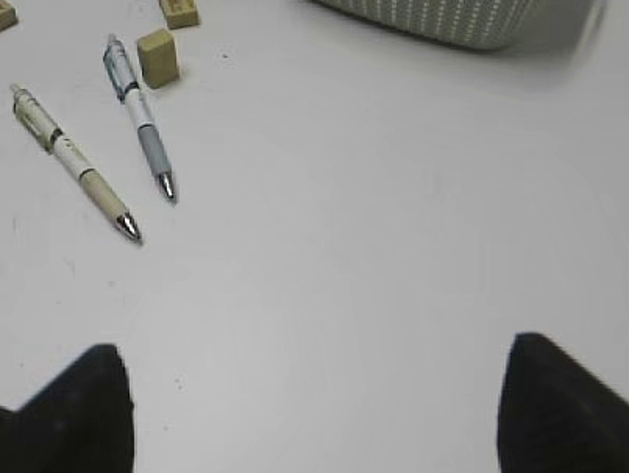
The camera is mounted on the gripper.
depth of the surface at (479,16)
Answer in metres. 0.486 metres.
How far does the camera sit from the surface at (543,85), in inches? I'd say 19.7 inches.
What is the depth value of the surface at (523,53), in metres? I'd estimate 0.519 metres.
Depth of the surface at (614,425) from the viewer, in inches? Approximately 3.5 inches.
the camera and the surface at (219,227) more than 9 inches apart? yes
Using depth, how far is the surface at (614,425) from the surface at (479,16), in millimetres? They're about 434 millimetres apart.
